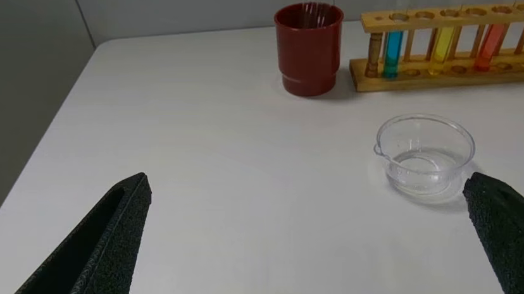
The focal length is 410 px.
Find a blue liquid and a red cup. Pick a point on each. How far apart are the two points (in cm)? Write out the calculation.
Blue liquid: pixel (394, 37), depth ≈ 47.9 cm
Red cup: pixel (307, 45), depth ≈ 46.5 cm
Difference in the image plane ≈ 10.5 cm
Depth difference = 47.9 − 46.5 = 1.4 cm
Distance = √(difference in the image plane² + depth difference²) = √(10.5² + 1.4²) = 10.6 cm
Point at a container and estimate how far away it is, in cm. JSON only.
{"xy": [424, 145], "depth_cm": 43.4}
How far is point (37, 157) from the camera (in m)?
0.466
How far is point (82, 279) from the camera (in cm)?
8.2
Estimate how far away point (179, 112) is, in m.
0.509
